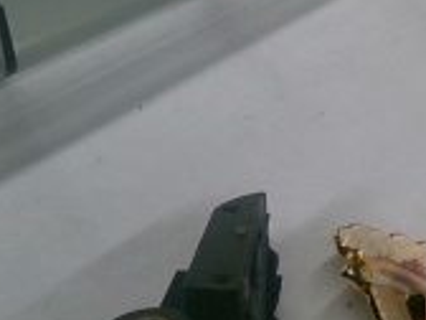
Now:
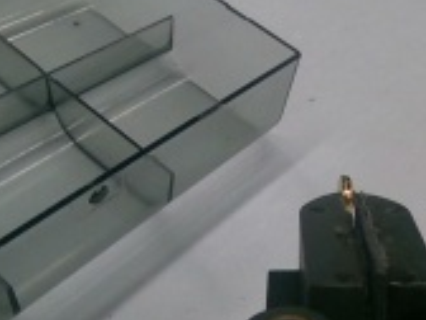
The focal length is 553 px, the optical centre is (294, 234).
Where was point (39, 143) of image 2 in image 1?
out of view
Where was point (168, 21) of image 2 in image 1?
out of view
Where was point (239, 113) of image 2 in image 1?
out of view
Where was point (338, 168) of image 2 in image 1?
out of view
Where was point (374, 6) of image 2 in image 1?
out of view
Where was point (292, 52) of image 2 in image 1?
out of view
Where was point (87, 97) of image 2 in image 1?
out of view
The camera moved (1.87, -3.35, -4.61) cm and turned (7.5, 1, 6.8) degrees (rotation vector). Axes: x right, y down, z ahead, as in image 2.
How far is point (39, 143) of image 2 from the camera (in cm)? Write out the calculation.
Match in image 1: out of view, so can't triangulate
Depth by eye ≈ 20.0 cm
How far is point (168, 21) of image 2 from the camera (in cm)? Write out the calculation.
Match in image 1: out of view, so can't triangulate
Depth by eye ≈ 22.2 cm
